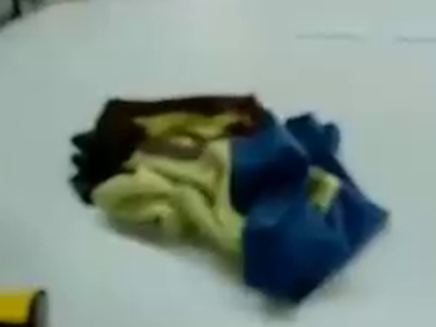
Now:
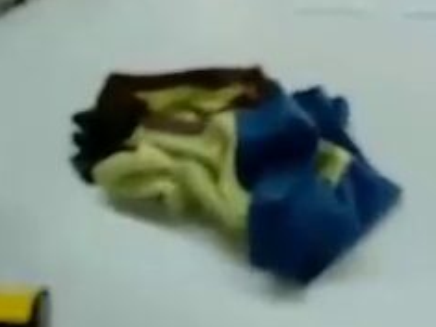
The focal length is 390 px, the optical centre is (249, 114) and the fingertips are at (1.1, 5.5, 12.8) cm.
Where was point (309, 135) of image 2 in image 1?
[301, 163]
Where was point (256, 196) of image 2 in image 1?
[250, 221]
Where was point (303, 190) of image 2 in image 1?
[294, 216]
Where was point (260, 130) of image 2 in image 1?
[254, 159]
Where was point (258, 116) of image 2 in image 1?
[252, 144]
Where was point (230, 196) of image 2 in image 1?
[226, 220]
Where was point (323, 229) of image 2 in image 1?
[313, 254]
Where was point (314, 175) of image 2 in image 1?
[305, 201]
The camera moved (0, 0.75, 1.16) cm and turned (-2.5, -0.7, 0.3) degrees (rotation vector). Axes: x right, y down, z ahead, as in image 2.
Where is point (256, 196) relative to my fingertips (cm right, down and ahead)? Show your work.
Same point in image 1: (250, 221)
Lens distortion: small
Corrected for the turn = (250, 221) rotated by (2.5, 0.7, -0.3) degrees = (255, 203)
Disparity in y = 203 - 196 = 7 px, too small to triangulate
Estimated depth ≈ 22.7 cm
Right of the camera = (x - centre x) × depth / focal length = (256 - 249) × 22.7 / 390 = 0.4 cm
Down from the camera = (y - centre y) × depth / focal length = (196 - 114) × 22.7 / 390 = 4.8 cm
Offset = (right, down, depth) - fingertips = (0.4, 4.8, 22.7) - (1.1, 5.5, 12.8) = (-0.7, -0.7, 9.9) cm
Between the fingers? no
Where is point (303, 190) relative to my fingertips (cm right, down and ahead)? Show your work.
Same point in image 1: (294, 216)
Lens distortion: small
Corrected for the turn = (294, 216) rotated by (2.5, 0.7, -0.3) degrees = (299, 198)
Disparity in y = 198 - 190 = 8 px, too small to triangulate
Estimated depth ≈ 23.1 cm
Right of the camera = (x - centre x) × depth / focal length = (303 - 249) × 23.1 / 390 = 3.2 cm
Down from the camera = (y - centre y) × depth / focal length = (190 - 114) × 23.1 / 390 = 4.5 cm
Offset = (right, down, depth) - fingertips = (3.2, 4.5, 23.1) - (1.1, 5.5, 12.8) = (2.1, -1.0, 10.3) cm
Between the fingers? no
